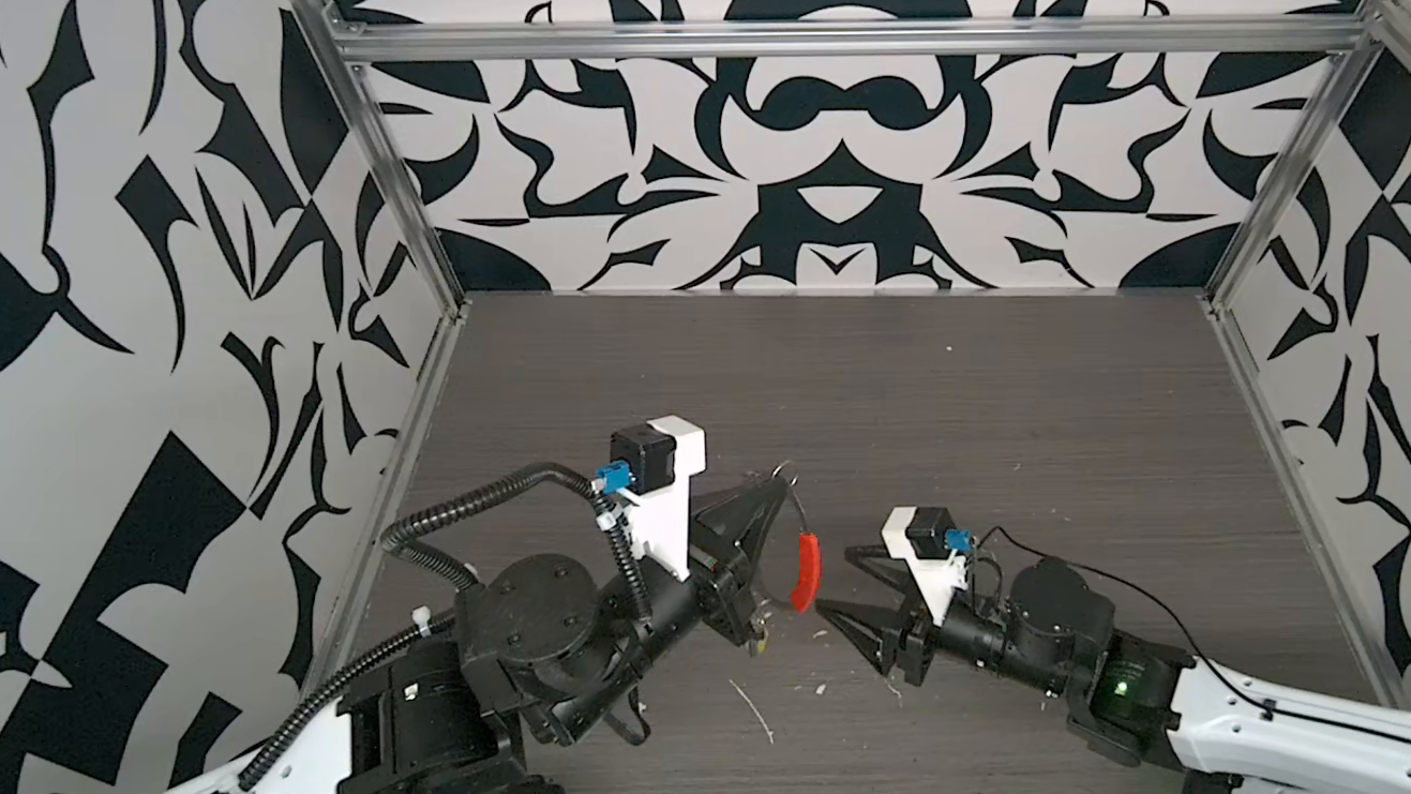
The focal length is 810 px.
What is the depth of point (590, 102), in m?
1.038
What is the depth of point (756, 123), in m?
1.065
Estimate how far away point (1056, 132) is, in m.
1.077
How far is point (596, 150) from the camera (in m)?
1.088
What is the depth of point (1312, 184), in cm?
107.8
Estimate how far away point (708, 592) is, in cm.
47.8
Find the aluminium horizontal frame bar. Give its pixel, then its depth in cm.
(927, 35), 93.2 cm
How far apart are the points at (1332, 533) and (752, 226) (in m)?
0.866
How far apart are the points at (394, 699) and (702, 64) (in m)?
0.801
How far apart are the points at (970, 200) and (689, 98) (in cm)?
41.9
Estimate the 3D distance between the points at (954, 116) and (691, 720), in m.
0.790
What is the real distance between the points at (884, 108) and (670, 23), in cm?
29.0
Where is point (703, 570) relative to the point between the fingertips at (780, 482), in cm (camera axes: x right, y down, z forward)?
-4.3, 4.0, -9.0
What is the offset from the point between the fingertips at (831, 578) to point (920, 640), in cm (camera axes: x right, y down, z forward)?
6.4, 2.5, -8.9
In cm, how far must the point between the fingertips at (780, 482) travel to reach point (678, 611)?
11.8
